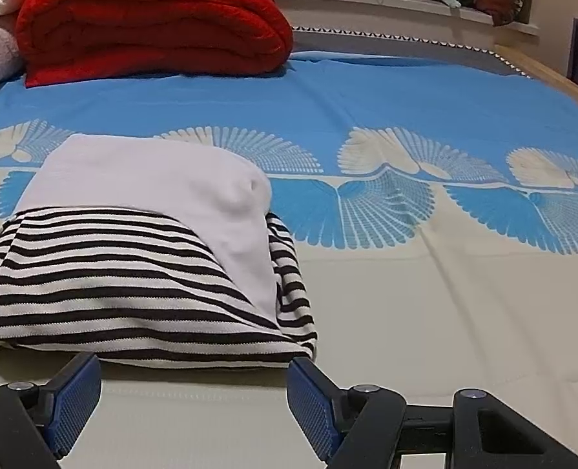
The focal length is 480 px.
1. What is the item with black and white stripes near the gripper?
It is a folded piece of clothing.
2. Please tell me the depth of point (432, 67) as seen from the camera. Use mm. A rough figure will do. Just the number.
1174
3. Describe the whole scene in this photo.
A folded black and white striped garment with a plain pale section lies on a bed sheet in blue and cream with a fan-like pattern. A thick red quilt is folded up behind it. Dark gripper fingers with blue pads reach in from the bottom of the view.
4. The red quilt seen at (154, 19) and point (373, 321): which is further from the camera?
red quilt seen at (154, 19)
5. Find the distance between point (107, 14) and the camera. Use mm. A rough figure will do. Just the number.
825
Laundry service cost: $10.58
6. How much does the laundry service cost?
The laundry service costs $10.58.
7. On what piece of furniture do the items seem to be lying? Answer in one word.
Bed
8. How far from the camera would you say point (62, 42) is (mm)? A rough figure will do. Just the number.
849
